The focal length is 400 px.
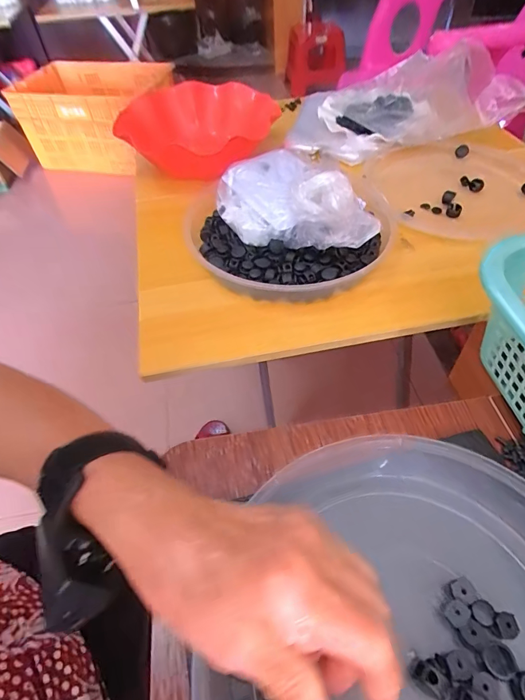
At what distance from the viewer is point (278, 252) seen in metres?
0.444

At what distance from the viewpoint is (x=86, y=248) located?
5.502 feet

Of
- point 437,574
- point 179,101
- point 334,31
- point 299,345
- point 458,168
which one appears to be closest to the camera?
point 437,574

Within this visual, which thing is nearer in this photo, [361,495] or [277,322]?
[361,495]

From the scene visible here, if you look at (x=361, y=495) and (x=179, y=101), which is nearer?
(x=361, y=495)

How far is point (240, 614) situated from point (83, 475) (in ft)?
0.352

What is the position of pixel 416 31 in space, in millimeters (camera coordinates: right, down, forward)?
(446, -924, 1171)

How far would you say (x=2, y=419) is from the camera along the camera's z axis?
0.815ft

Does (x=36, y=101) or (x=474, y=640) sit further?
(x=36, y=101)

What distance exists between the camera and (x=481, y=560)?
0.874ft

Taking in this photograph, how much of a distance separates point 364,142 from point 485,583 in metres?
0.571

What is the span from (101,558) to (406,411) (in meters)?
0.249

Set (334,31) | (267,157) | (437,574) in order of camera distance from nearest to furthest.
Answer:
(437,574)
(267,157)
(334,31)

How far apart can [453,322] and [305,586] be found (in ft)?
1.093

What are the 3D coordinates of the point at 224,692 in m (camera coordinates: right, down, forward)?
(-0.021, 0.185, 0.218)

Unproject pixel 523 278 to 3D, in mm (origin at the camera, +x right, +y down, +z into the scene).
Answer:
(212, -58, 328)

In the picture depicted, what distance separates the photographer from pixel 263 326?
398 millimetres

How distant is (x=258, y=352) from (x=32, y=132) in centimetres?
172.3

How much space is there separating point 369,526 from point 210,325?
23.3cm

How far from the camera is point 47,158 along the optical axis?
1.711 m

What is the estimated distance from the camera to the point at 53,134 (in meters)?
1.612

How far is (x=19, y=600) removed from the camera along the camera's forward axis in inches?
12.52

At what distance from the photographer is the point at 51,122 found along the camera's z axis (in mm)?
1561
